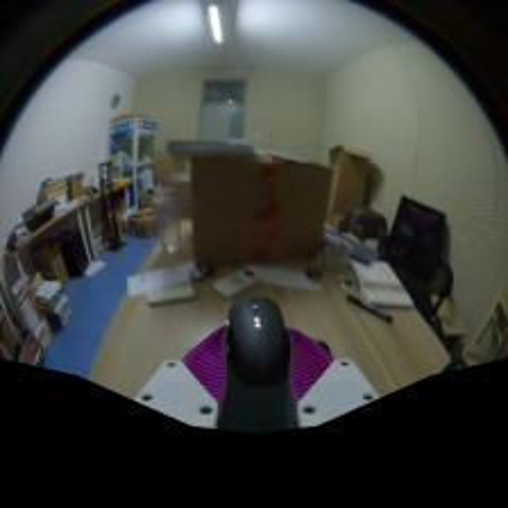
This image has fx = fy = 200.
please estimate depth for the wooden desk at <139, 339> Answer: It's roughly 32.0 centimetres from the lens.
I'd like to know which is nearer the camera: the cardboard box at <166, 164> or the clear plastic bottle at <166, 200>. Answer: The clear plastic bottle sits closer.
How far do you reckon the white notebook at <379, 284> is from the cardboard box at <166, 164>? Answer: Just about 326.1 centimetres.
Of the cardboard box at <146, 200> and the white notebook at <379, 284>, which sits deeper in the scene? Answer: Probably the cardboard box.
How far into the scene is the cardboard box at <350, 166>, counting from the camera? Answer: 187.4 centimetres from the camera.
